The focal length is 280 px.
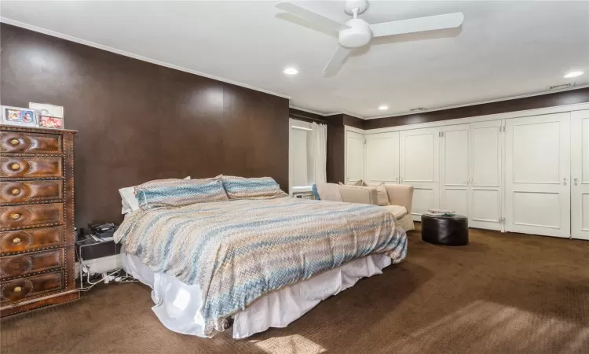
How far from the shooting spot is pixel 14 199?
205 cm

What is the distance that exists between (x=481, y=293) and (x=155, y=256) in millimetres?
2669

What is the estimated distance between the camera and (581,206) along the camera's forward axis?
169 inches

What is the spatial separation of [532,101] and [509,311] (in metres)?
4.11

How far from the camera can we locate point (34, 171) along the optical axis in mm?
2131

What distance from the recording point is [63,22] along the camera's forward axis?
2.45m

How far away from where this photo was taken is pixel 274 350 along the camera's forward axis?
1644 mm

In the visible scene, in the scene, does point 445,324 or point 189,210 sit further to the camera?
point 189,210

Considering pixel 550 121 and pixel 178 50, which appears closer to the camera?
pixel 178 50

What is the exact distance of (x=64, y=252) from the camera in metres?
2.23

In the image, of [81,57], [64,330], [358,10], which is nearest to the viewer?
[64,330]

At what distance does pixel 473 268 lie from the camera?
306cm

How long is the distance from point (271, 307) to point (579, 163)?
5.17 m

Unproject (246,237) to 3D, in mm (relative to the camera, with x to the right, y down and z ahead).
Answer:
(-288, 365, 1726)

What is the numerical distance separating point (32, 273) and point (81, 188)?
36.0 inches

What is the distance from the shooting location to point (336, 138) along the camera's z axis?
241 inches

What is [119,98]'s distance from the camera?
3.04 meters

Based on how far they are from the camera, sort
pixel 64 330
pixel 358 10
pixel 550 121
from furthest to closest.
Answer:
1. pixel 550 121
2. pixel 358 10
3. pixel 64 330

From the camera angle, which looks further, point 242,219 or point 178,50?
point 178,50

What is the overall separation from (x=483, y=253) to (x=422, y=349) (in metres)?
2.59

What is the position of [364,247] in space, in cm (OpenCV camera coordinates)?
(60, 61, 246)

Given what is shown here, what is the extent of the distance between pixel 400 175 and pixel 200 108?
4.45 m

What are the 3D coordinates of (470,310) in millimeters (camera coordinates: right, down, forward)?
(1309, 993, 2121)
